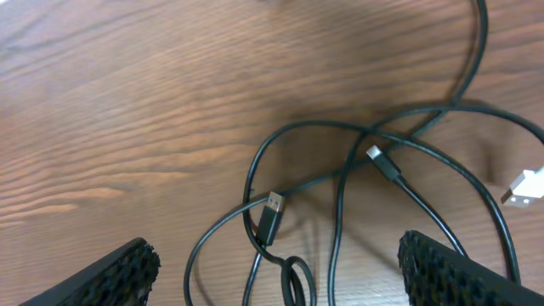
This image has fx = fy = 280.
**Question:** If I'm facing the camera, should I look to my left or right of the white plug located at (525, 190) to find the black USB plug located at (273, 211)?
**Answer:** right

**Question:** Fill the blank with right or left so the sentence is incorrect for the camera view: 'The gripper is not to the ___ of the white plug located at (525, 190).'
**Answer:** left

